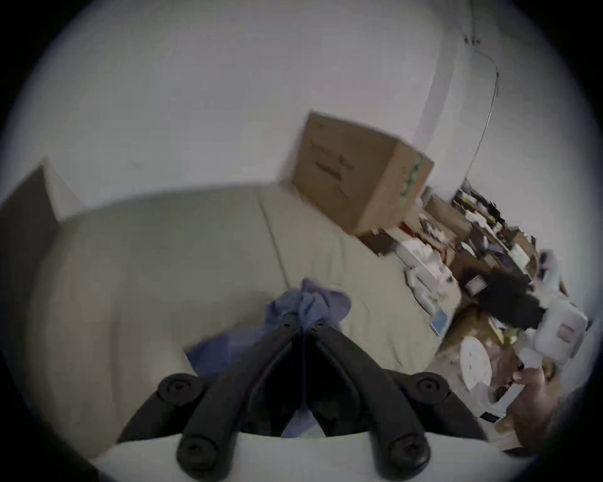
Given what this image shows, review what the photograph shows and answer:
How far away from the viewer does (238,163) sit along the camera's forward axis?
2.857 feet

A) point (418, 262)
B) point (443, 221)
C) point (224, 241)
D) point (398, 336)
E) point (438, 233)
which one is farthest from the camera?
point (443, 221)

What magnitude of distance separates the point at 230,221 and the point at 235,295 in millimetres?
333

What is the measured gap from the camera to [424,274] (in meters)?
0.66

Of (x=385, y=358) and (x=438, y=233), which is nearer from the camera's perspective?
(x=385, y=358)

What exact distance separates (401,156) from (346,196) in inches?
12.12

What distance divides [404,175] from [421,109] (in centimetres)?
139.0

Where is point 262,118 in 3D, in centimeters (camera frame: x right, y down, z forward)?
(-20.6, -63.9, 76.8)

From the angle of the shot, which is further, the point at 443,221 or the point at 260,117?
the point at 443,221

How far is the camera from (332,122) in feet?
2.50

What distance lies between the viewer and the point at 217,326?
0.35 m

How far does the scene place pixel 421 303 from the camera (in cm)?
57.0

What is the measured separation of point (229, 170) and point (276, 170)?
11.60 inches

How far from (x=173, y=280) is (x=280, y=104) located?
0.93 meters

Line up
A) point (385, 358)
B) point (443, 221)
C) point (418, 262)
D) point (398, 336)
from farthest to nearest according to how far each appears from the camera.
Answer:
1. point (443, 221)
2. point (418, 262)
3. point (398, 336)
4. point (385, 358)

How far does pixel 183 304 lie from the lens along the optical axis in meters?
0.36

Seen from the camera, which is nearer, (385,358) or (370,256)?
(385,358)

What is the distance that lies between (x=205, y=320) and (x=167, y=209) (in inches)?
21.08

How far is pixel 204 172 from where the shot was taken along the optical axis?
0.79m

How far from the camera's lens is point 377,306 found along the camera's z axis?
0.52 m

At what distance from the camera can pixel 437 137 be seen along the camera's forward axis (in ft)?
4.77

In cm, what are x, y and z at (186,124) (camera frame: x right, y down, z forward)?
(-52.2, -53.2, 58.4)

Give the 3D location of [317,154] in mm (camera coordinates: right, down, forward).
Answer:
(85, -471, 891)
